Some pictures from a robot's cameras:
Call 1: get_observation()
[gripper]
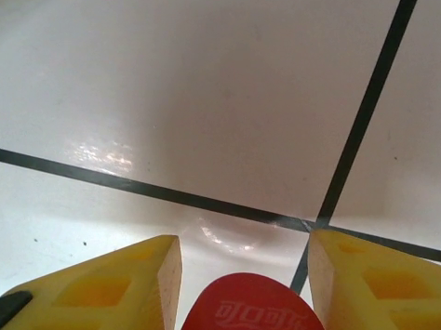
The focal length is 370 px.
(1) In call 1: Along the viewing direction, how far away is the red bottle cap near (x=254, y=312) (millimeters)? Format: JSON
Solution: {"value_mm": 73}
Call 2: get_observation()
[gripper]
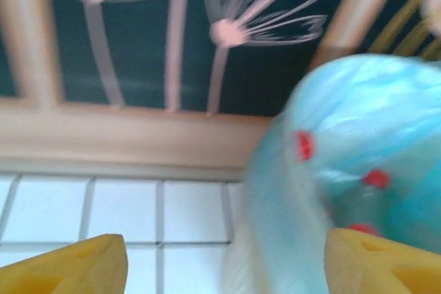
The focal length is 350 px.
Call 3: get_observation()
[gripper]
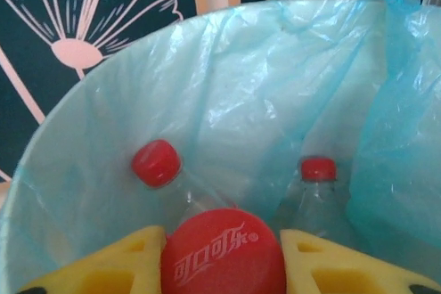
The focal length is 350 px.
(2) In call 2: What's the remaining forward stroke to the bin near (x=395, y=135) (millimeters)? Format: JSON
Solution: {"value_mm": 248}
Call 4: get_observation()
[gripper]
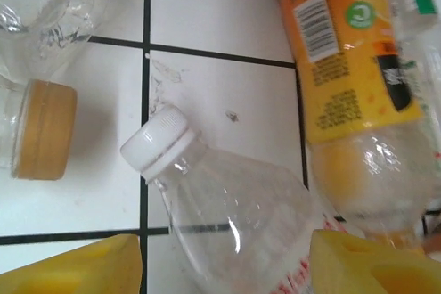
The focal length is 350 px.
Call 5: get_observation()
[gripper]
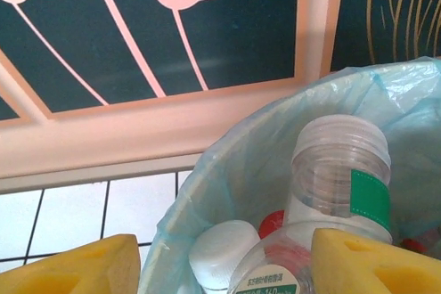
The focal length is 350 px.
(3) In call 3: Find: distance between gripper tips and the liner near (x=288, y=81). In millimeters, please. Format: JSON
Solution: {"value_mm": 181}
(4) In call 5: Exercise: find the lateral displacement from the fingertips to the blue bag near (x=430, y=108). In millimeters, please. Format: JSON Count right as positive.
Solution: {"right_mm": 107}
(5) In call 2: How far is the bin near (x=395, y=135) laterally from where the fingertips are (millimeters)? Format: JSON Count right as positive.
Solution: {"right_mm": 180}
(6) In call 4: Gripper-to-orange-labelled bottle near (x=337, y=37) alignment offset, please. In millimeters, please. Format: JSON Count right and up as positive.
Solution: {"right_mm": 61, "up_mm": 29}
